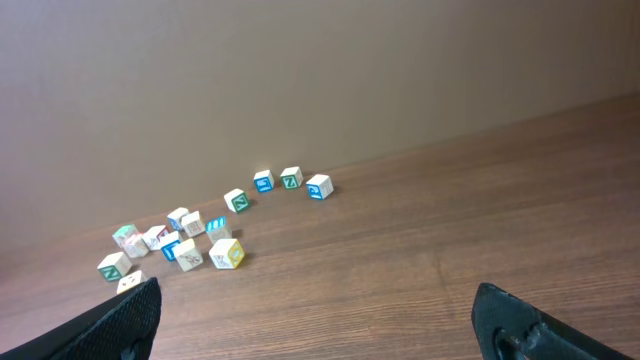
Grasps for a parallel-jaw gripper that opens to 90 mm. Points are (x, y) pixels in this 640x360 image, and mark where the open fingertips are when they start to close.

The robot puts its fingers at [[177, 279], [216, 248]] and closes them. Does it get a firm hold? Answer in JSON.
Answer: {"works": false, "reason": "slips"}

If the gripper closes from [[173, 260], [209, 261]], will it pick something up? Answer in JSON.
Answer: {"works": true}

